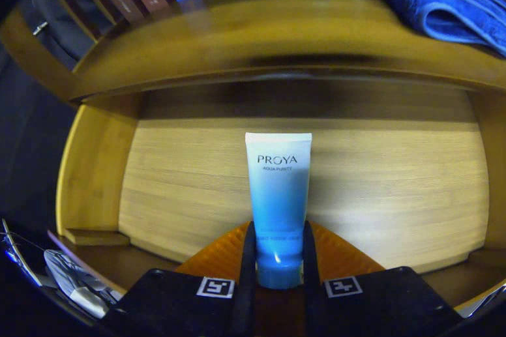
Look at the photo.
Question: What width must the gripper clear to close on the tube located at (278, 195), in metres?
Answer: Around 0.033 metres

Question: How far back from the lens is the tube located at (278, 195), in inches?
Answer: Around 4.6 inches

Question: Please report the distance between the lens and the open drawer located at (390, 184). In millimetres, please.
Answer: Around 195 millimetres

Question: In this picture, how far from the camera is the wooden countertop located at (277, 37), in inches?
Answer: Around 5.4 inches

